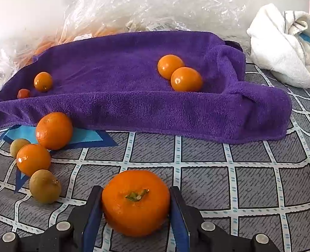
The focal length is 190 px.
[INFO] viewer distance to the towel at x=138, y=101: 6.3 inches
[INFO] true distance the towel at x=138, y=101 to pixel x=177, y=59: 3.7 inches
[INFO] pixel x=180, y=40 camera range: 11.8 inches
[INFO] pixel x=243, y=85 depth value: 5.9 inches
[INFO] pixel x=159, y=67 depth estimate: 8.9 inches
[INFO] depth of pixel x=177, y=59: 8.6 inches
[INFO] sensor-to-pixel x=34, y=120 distance: 7.6 inches
